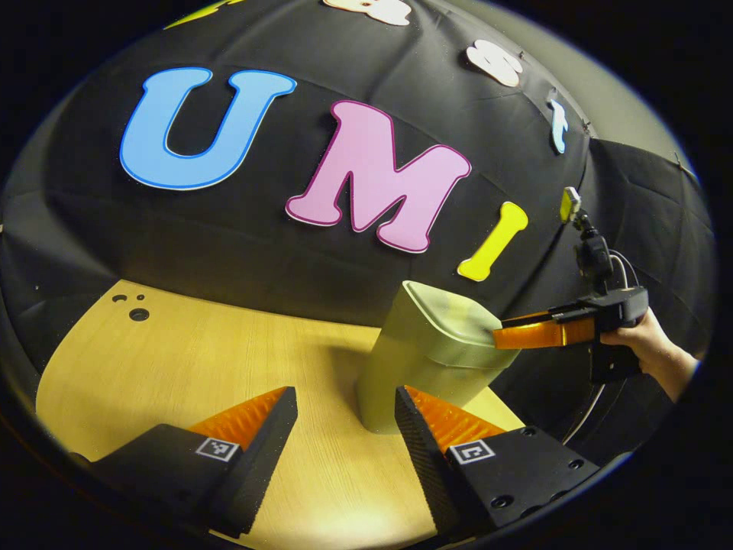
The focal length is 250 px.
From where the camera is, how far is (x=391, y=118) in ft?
1.277

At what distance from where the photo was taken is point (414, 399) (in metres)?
0.127

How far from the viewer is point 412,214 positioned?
1.705ft

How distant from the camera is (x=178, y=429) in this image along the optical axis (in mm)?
60

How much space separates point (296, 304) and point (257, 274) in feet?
0.422

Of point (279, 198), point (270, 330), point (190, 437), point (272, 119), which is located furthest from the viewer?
point (270, 330)

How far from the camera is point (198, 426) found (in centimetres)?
7.5

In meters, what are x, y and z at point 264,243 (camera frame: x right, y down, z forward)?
(-0.208, -0.075, 0.467)

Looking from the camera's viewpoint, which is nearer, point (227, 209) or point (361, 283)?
point (227, 209)

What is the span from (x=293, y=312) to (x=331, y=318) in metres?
0.104

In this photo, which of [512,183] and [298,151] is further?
[512,183]

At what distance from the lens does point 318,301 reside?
22.94 inches

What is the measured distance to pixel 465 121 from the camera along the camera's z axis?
42.6cm

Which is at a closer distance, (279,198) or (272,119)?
(272,119)

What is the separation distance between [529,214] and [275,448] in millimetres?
834

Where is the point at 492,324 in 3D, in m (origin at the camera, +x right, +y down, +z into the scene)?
(0.211, 0.090, 0.361)

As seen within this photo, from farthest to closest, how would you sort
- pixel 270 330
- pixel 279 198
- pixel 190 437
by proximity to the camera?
pixel 270 330, pixel 279 198, pixel 190 437

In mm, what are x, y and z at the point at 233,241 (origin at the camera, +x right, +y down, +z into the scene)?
(-270, -79, 442)

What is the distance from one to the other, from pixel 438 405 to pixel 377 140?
479 millimetres

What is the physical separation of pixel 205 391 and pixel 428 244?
1.934 feet

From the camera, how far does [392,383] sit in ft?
1.136

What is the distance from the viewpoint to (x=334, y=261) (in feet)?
1.768

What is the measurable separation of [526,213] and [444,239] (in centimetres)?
32.4
